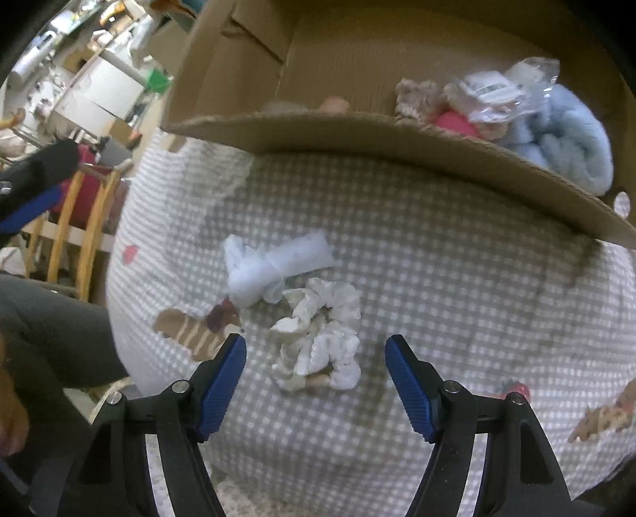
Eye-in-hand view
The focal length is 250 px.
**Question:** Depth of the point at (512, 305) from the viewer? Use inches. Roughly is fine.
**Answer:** 4 in

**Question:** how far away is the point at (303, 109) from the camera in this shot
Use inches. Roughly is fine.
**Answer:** 6 in

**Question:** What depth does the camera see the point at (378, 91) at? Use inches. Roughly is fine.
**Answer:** 5 in

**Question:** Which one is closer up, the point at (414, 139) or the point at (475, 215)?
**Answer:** the point at (414, 139)

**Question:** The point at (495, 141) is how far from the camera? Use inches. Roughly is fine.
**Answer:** 4 in

